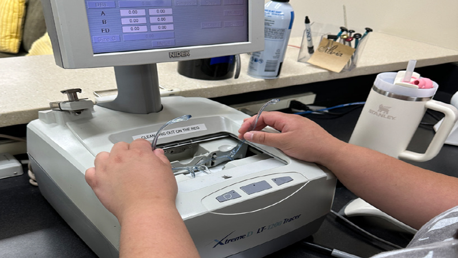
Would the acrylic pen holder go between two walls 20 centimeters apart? Yes.
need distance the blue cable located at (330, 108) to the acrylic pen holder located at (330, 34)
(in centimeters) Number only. 15.8
